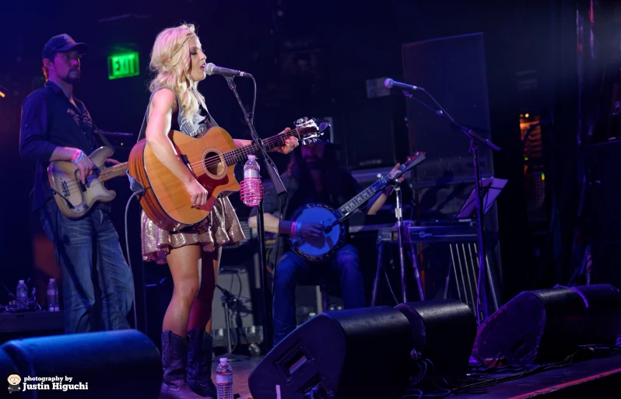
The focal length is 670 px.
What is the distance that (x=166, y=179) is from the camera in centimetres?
338

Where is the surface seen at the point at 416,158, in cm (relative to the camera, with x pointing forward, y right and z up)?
(571, 91, 35)

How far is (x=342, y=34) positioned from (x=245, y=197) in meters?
5.11

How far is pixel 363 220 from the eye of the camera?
6.58 metres

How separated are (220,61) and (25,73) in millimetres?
2042

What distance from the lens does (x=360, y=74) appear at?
314 inches

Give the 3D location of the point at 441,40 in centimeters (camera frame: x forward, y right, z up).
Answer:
(612, 120, 146)

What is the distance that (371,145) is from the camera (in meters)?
7.69

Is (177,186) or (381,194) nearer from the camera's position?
(177,186)

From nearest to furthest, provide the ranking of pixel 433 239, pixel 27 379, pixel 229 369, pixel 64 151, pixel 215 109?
1. pixel 27 379
2. pixel 229 369
3. pixel 64 151
4. pixel 433 239
5. pixel 215 109

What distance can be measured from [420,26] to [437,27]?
0.66 ft

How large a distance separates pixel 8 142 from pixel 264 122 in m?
2.79

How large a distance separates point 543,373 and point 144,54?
5.41m

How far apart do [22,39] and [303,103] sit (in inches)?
121

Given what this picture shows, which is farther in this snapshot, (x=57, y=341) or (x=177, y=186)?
(x=177, y=186)

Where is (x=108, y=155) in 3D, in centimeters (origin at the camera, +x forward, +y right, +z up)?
(479, -144, 31)

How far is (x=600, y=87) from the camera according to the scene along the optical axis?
6.17 metres

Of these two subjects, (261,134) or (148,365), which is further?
(261,134)

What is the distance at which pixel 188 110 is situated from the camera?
3578 mm

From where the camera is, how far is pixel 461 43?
6.07 meters

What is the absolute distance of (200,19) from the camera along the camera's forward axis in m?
7.34

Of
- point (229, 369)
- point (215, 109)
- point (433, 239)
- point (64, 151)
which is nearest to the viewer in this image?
point (229, 369)

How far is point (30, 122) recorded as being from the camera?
4.64 m
